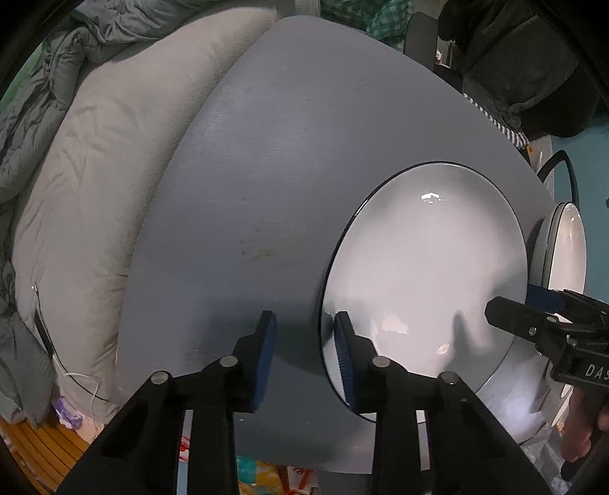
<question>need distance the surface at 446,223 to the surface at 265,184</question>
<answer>approx. 11.1 cm</answer>
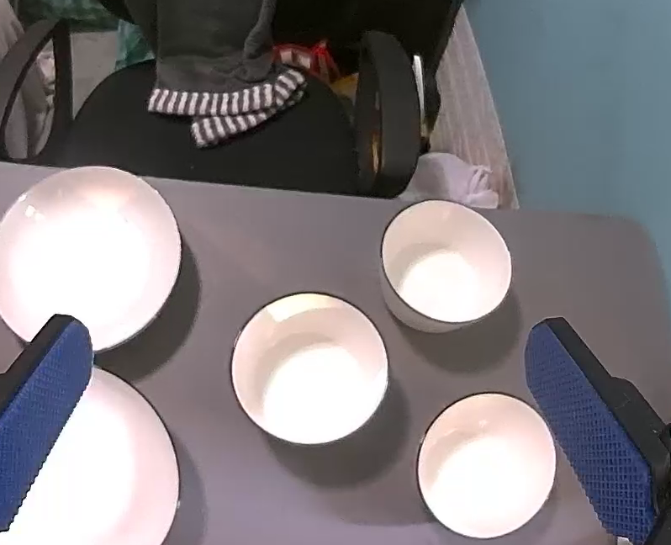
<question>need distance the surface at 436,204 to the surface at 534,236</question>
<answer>approx. 14.9 cm</answer>
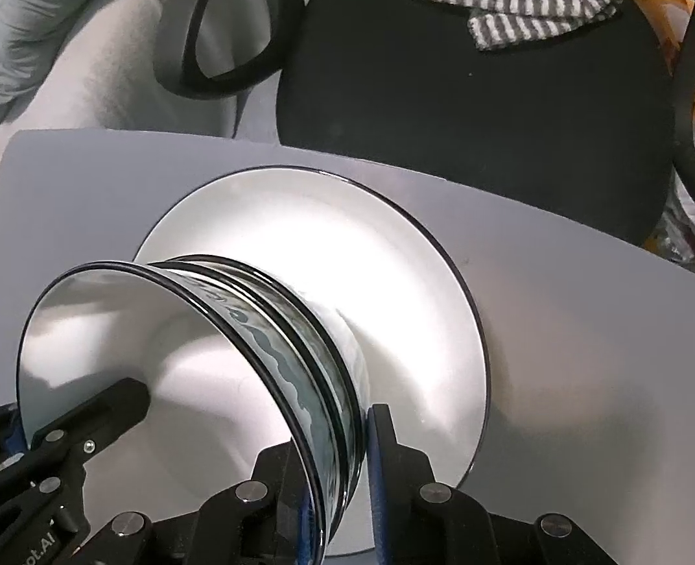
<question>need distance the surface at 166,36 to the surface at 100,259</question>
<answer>approx. 22.4 cm</answer>
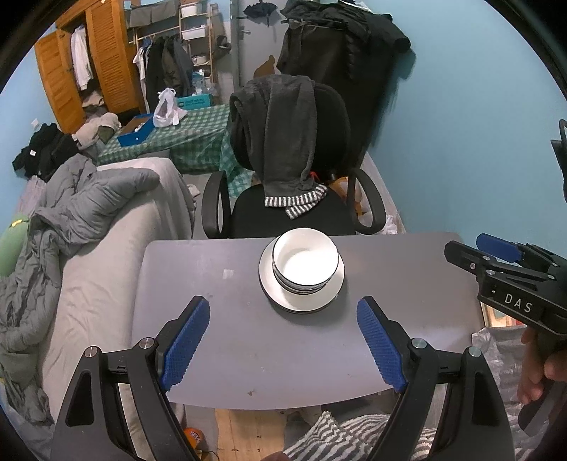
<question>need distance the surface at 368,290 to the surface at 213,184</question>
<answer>approx. 55.5 cm</answer>
